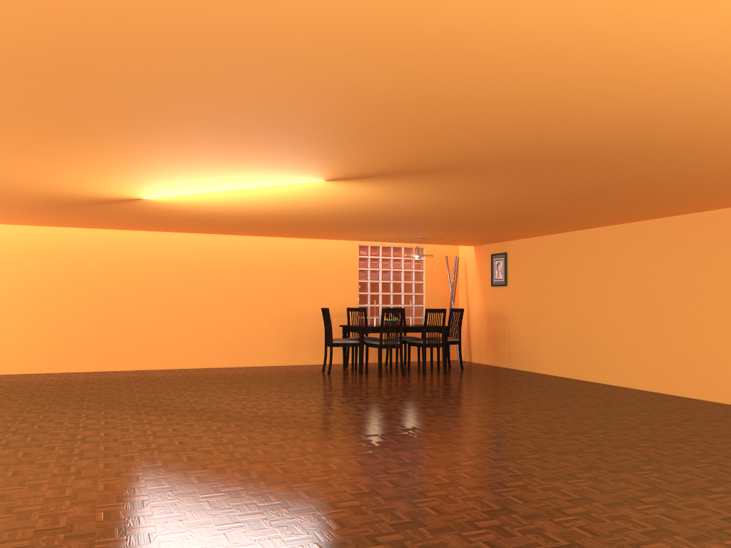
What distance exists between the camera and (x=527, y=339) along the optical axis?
814 centimetres

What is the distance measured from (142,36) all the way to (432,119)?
4.51 feet

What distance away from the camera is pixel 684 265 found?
596cm

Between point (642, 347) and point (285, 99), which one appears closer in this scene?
point (285, 99)

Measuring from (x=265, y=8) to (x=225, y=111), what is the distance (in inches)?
41.5

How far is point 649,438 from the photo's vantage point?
4.07 meters

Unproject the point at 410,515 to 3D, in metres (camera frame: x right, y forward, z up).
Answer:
(0.18, 2.56, -0.98)

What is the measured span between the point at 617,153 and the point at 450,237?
4565 mm

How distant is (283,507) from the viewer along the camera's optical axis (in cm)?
265

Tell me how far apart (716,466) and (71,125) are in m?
3.75

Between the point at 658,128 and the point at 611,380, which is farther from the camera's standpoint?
the point at 611,380

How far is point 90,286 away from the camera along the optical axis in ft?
25.5

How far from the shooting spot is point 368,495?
2820mm

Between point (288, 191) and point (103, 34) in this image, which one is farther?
point (288, 191)

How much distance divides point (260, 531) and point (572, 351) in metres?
5.72

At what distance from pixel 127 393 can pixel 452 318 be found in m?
4.95

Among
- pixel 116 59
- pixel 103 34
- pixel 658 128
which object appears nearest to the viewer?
pixel 103 34

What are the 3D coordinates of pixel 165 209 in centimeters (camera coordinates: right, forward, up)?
(-185, 586, 60)

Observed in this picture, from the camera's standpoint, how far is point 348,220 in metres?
6.58

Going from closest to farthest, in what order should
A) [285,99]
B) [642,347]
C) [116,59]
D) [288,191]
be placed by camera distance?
1. [116,59]
2. [285,99]
3. [288,191]
4. [642,347]

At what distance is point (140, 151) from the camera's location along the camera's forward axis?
3.61m

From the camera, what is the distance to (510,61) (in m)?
2.24

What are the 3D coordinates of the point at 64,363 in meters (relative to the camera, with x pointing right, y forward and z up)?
(-3.63, 7.63, -1.08)
